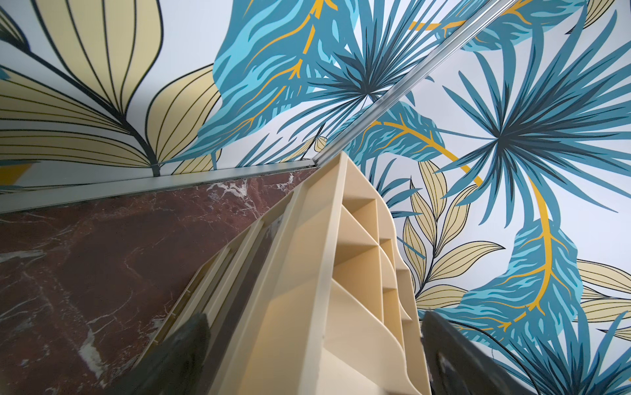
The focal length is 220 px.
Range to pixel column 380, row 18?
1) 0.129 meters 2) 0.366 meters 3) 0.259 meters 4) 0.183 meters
2) 0.366 meters
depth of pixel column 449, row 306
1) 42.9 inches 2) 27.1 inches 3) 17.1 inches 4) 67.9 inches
2) 27.1 inches
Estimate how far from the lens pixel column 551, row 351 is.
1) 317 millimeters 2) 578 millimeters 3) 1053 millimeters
2) 578 millimeters
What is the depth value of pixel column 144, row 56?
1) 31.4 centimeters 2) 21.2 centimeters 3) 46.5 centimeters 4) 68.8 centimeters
2) 21.2 centimeters
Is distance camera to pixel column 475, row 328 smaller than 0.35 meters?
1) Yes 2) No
2) No
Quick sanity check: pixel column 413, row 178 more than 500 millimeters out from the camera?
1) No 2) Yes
2) Yes
